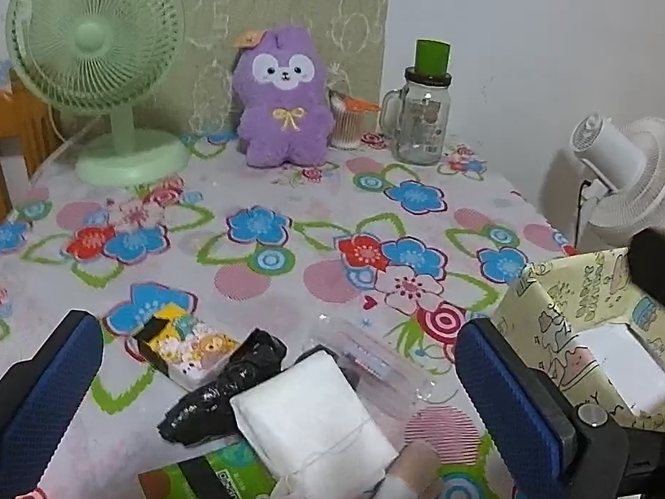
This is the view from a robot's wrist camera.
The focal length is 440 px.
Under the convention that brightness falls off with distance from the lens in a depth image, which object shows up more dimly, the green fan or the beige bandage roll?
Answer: the green fan
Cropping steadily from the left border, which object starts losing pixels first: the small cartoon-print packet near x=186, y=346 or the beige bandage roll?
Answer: the small cartoon-print packet
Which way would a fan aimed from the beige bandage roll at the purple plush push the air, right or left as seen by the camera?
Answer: left
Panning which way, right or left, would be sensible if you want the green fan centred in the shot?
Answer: left
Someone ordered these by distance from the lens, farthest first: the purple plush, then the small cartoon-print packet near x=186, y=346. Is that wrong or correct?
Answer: correct
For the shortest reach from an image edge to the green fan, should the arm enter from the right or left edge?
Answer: left
